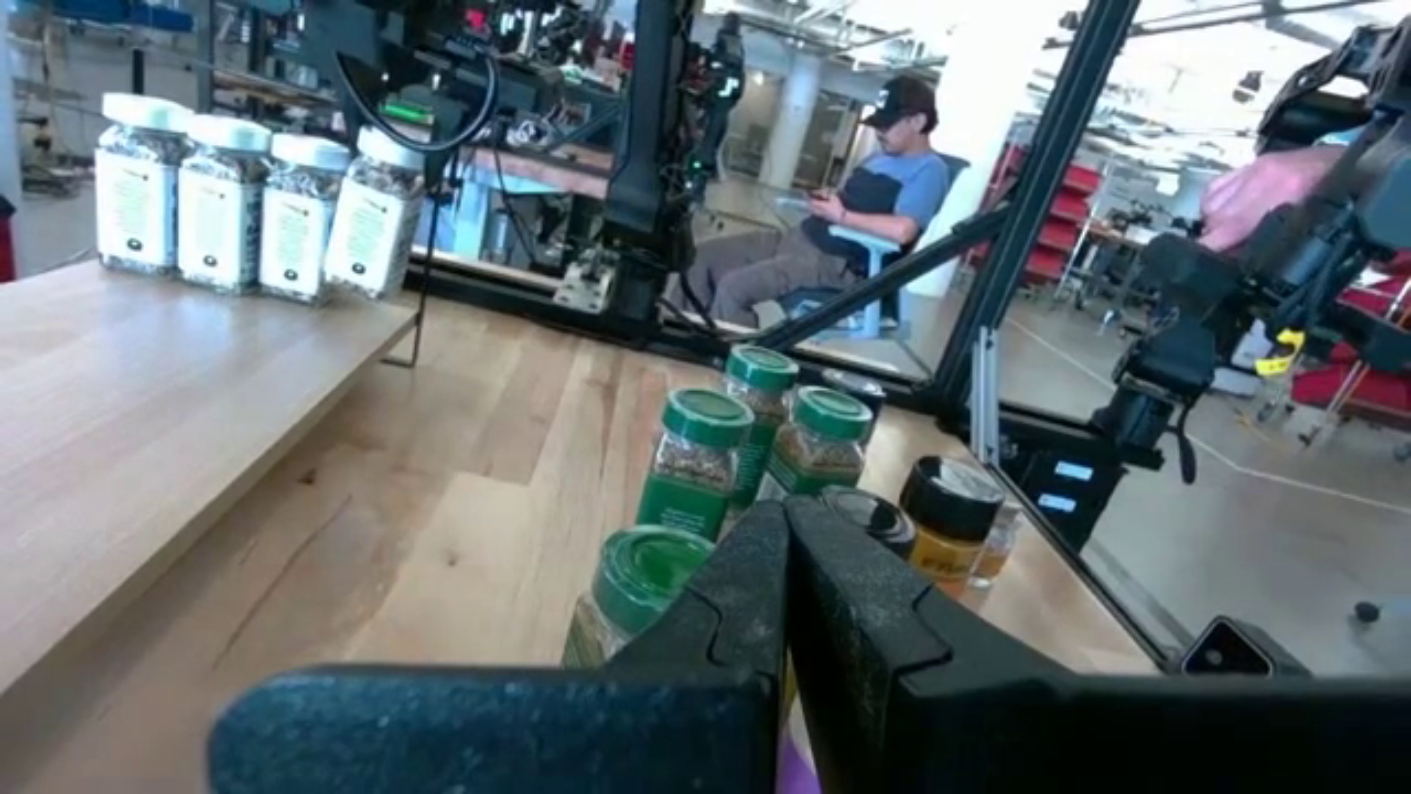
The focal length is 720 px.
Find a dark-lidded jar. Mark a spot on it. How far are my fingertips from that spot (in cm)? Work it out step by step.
Where the fingertips would meet: at (776, 527), depth ~ 11.0 cm
Dark-lidded jar: at (708, 420), depth ~ 34.5 cm
Ahead = object depth - fingertip depth = 34.5 - 11.0 = 23.5 cm
Right of the fingertips ~ -1.1 cm
Down from the fingertips ~ -1.0 cm
Distance = sqrt(ahead**2 + right**2 + down**2) = sqrt(23.5**2 + (-1.1)**2 + (-1.0)**2) = 23.5 cm
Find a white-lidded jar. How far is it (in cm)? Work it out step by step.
Position in the image: (223, 166)
Opposite edges: (211, 288), (230, 116)
Apparent span = sqrt((230 - 211)**2 + (288 - 116)**2) = 173 px
Actual span ~ 11.1 cm
Distance = focal length * actual span / apparent span = 720 * 11.1 / 173 = 46.2 cm
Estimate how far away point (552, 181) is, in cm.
225.4
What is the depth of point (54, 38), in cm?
335.3
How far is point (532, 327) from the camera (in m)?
0.72
